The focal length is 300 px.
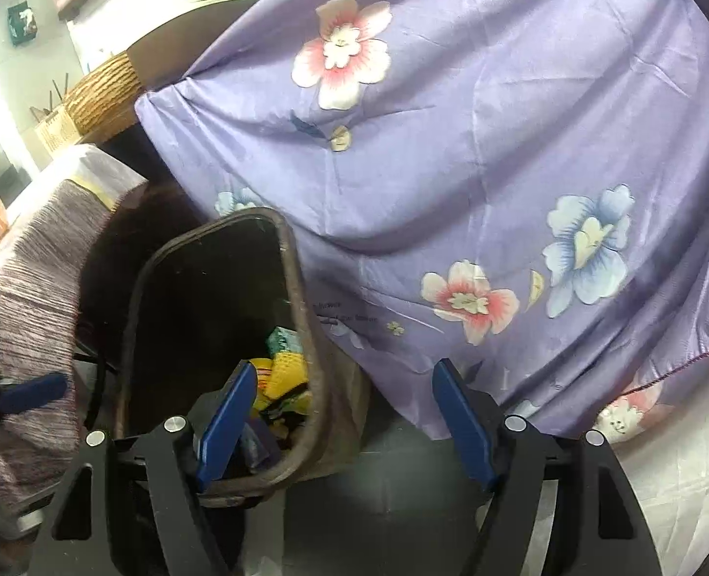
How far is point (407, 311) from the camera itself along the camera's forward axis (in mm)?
516

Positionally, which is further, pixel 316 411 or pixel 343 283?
pixel 343 283

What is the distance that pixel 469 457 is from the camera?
0.073 meters

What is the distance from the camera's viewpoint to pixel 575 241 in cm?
22.9

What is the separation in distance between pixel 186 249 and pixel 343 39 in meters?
0.325

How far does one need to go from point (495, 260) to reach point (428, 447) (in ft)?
1.553

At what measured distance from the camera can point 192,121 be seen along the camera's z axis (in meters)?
0.411

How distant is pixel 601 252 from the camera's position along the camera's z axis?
0.176 metres

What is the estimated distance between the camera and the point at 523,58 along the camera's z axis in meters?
0.162

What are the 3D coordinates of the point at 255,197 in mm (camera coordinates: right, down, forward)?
(-186, -170, 525)

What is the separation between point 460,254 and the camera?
0.362 m

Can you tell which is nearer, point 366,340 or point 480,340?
point 480,340

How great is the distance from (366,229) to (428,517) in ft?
1.957

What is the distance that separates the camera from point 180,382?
316 mm

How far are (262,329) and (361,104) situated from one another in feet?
1.261

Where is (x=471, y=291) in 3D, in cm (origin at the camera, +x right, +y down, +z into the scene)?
(15.9, 0.5, 38.6)

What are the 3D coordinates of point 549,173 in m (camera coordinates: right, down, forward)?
(0.176, -0.102, 0.214)

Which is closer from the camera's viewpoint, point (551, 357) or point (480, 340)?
point (551, 357)

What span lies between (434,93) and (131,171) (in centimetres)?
42.2

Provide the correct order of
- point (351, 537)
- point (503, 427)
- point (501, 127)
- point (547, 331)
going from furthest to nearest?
1. point (351, 537)
2. point (547, 331)
3. point (501, 127)
4. point (503, 427)

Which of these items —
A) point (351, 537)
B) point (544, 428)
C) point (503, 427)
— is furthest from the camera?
point (351, 537)

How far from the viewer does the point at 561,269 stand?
0.850 feet

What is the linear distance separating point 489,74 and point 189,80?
0.469 metres
